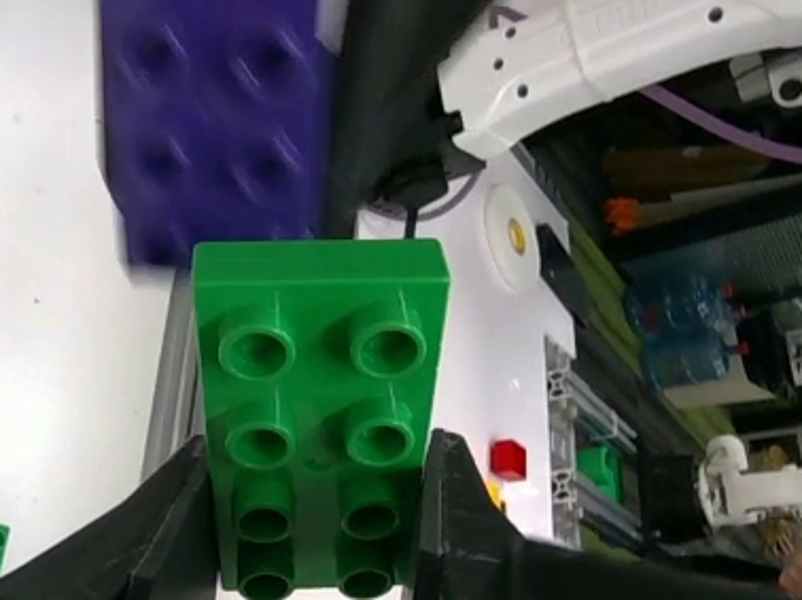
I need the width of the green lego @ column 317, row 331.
3.1 centimetres.

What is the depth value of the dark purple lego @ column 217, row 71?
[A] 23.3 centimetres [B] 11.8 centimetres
B

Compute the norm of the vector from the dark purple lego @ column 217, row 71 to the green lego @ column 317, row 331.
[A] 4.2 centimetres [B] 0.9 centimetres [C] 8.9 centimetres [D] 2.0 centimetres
A

